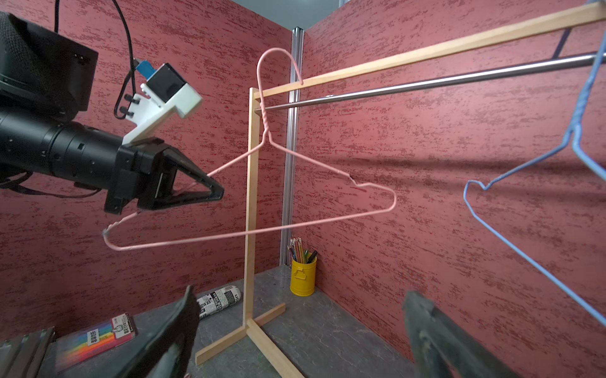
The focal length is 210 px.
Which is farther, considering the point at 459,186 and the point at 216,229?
the point at 216,229

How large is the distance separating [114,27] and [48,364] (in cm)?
75.7

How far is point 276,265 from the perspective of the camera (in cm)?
98.5

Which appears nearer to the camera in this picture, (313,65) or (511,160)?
(511,160)

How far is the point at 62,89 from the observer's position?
0.193 metres

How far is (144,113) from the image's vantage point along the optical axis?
0.738 ft

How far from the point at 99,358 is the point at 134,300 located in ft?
0.611

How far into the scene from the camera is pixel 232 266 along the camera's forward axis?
845 millimetres

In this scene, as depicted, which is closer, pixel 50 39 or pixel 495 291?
pixel 50 39

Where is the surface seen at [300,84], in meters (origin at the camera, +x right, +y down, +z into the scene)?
(0.002, -0.170, 0.382)

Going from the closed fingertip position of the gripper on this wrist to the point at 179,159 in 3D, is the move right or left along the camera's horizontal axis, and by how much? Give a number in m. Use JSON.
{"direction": "left", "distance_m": 0.135}

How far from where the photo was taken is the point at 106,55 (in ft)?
1.788

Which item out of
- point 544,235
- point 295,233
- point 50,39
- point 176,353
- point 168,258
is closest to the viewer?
point 176,353

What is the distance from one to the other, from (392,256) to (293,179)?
493 millimetres

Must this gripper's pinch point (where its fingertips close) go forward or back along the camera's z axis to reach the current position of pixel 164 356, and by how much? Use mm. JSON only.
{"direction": "back", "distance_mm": 17}

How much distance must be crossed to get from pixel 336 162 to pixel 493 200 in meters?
0.420

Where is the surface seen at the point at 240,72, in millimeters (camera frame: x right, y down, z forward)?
(-209, -376, 760)

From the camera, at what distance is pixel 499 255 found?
1.345 ft

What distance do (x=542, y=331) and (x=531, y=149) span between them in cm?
29.8

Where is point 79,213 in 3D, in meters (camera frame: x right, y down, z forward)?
(-0.577, 0.070, 0.556)

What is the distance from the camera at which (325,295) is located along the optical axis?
2.508 feet

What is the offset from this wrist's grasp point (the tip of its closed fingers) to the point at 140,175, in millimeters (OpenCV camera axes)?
(-155, -60, 111)

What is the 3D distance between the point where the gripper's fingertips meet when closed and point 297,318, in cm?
64.6

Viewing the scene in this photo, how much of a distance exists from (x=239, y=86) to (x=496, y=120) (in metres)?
0.725

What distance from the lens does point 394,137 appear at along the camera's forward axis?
0.566 m

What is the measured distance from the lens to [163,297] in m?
0.708

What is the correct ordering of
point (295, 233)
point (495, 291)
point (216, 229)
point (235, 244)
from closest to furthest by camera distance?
1. point (495, 291)
2. point (216, 229)
3. point (235, 244)
4. point (295, 233)
